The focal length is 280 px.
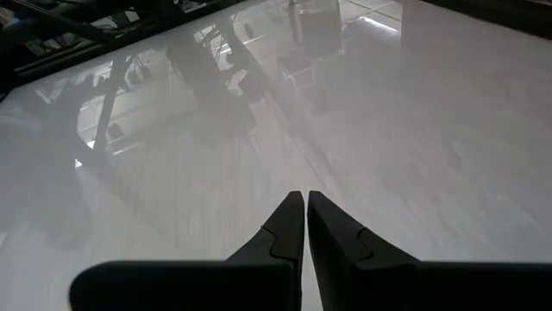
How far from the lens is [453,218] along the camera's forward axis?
6.96 inches

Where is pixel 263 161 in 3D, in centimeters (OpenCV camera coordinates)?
(-1.3, 0.4, 25.5)

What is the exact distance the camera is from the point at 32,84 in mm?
593

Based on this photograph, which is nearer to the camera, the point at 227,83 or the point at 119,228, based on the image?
the point at 119,228

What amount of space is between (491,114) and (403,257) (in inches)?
9.03

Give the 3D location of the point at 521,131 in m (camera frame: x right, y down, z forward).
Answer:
(0.183, -0.019, 0.208)

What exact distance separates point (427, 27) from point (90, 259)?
0.44m

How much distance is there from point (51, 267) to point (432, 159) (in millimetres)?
319

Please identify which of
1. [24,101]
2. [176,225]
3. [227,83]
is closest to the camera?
[176,225]

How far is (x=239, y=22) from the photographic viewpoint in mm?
534

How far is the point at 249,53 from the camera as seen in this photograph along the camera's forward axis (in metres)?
0.42

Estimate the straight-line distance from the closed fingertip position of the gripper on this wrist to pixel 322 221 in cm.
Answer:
3.1

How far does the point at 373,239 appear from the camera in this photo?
0.07m

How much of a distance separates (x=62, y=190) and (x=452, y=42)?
0.46 m

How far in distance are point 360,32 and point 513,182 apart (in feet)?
0.91

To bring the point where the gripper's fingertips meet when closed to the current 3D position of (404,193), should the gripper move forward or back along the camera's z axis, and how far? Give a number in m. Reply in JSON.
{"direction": "forward", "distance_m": 0.088}

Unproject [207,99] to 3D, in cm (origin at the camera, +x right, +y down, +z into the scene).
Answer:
(-9.0, -7.3, 35.7)

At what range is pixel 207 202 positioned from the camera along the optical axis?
0.774 feet

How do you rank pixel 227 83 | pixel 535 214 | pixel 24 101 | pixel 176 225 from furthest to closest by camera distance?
pixel 24 101 > pixel 227 83 > pixel 176 225 > pixel 535 214

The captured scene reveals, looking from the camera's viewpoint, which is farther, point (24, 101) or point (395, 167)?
point (24, 101)

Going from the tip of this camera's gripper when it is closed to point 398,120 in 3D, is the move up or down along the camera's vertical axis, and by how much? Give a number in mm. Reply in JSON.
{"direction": "up", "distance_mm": 51}

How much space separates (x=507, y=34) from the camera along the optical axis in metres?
0.30

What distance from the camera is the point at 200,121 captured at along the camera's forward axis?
1.069 ft

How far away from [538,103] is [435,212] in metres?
0.14

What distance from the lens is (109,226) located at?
9.67 inches

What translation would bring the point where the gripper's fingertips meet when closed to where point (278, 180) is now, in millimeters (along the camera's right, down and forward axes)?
(-10, 1, 125)

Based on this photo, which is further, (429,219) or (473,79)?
(473,79)
